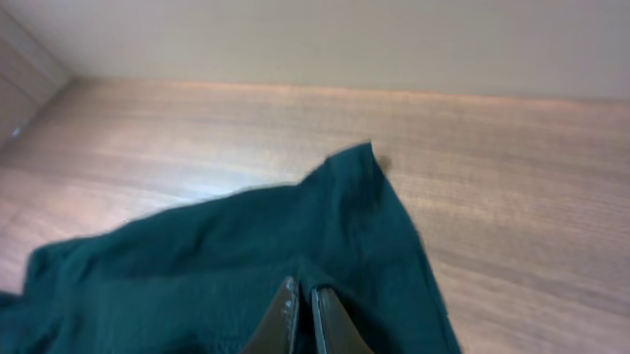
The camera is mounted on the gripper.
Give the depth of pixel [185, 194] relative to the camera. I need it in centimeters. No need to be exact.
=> 45 cm.
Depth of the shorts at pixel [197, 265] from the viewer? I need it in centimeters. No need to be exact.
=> The shorts at pixel [197, 265] sits about 37 cm away.
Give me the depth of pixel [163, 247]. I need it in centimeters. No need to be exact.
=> The depth is 40 cm.
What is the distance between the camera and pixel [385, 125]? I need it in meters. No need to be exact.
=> Pixel [385, 125] sits about 0.42 m away.
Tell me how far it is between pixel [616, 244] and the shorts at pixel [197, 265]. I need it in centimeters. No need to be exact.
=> Roughly 41 cm.
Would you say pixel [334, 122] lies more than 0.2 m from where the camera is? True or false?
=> True.
